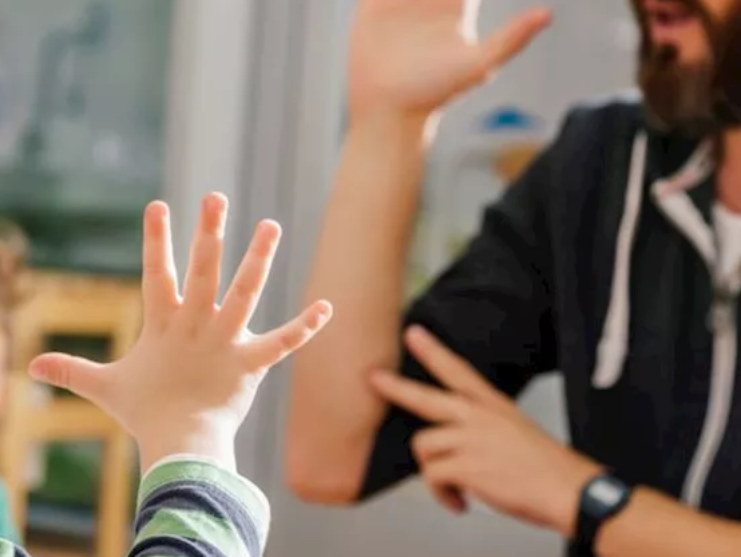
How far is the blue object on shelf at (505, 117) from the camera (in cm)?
308.6
